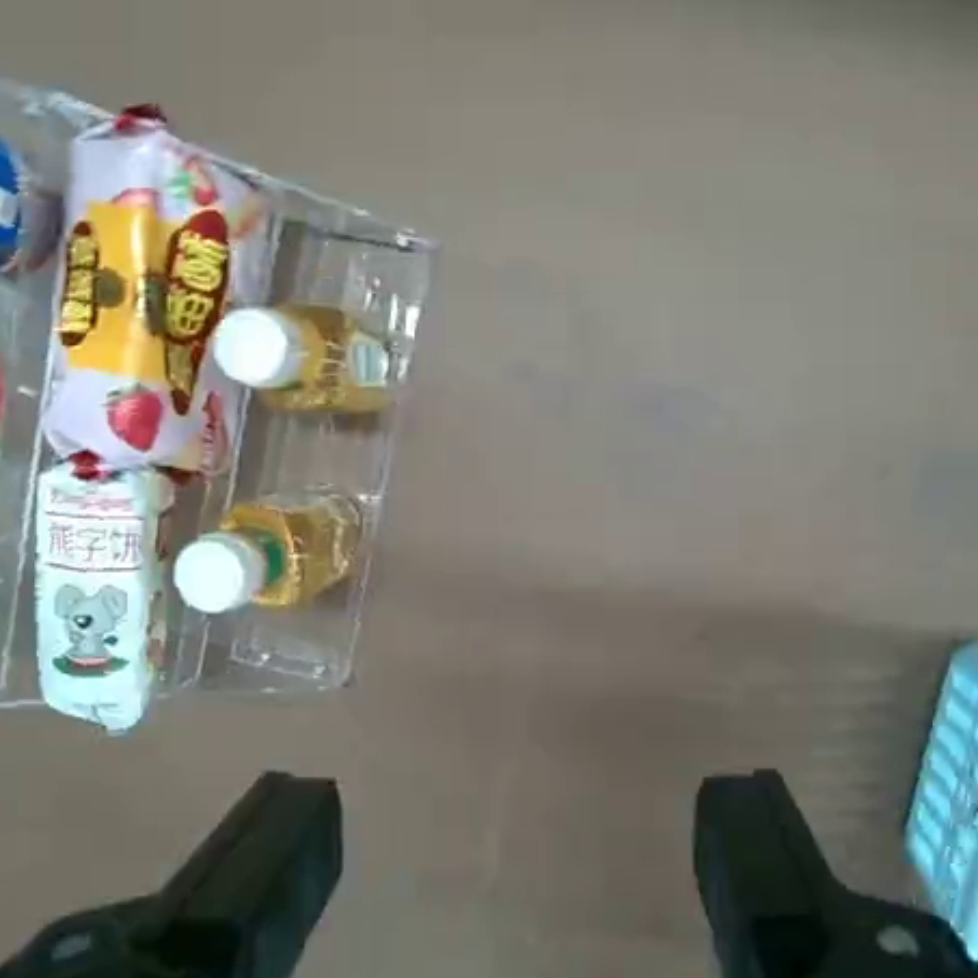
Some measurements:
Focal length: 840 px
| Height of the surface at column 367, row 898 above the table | 0 mm |
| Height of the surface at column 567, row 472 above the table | 0 mm |
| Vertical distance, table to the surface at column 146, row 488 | 151 mm |
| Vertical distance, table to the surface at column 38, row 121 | 170 mm |
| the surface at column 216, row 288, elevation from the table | 123 mm |
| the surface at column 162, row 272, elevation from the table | 159 mm |
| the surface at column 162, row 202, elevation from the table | 164 mm |
